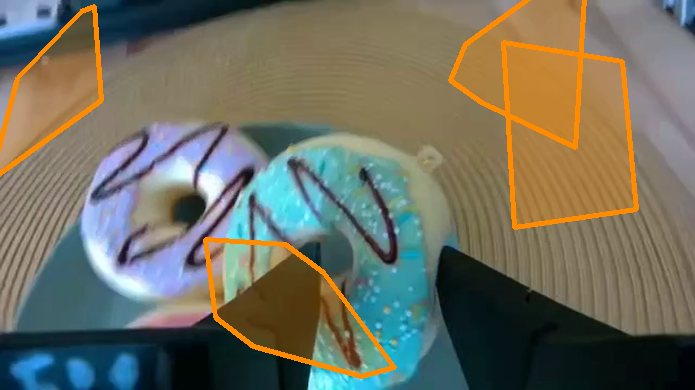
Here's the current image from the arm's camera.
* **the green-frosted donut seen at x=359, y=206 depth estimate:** 4.2 inches
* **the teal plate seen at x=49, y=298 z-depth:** 7.1 inches
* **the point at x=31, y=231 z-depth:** 8.0 inches
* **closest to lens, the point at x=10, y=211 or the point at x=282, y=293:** The point at x=282, y=293
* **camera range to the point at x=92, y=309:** 7.0 inches
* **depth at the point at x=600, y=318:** 6.7 inches
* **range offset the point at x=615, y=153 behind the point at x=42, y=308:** 1.6 inches
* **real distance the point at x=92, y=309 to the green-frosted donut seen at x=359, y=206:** 6.4 inches
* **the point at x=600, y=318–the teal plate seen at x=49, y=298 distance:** 11.0 inches
